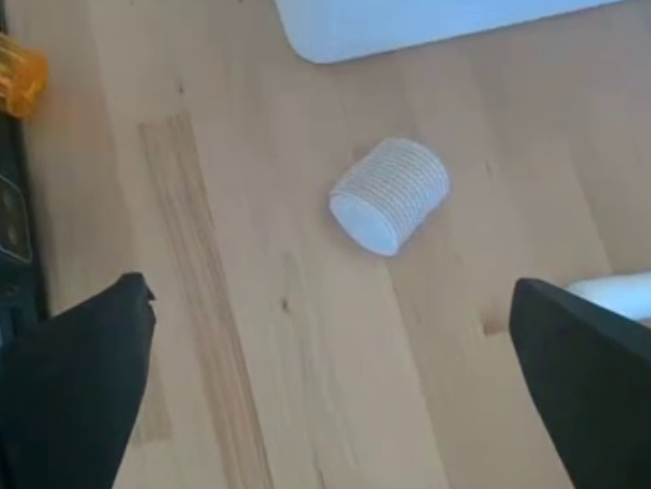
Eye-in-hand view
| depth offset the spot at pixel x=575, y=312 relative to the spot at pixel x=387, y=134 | -0.28m. |
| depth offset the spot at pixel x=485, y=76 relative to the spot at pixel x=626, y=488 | 0.31m. |
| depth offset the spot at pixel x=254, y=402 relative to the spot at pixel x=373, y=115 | -0.05m. |
